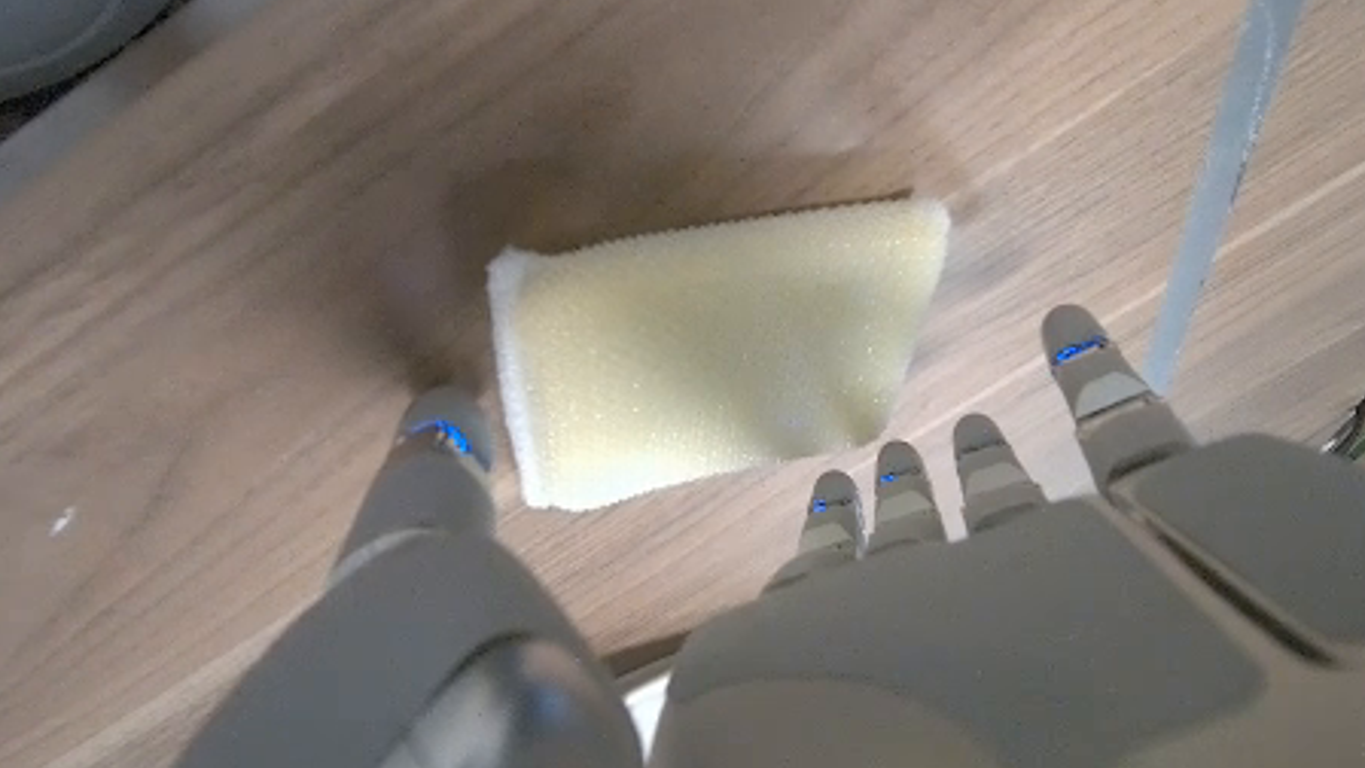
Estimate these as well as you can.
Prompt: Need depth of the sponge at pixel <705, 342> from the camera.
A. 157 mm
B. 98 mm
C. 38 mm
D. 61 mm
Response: A

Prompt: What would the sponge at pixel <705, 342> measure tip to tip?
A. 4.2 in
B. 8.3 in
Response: A

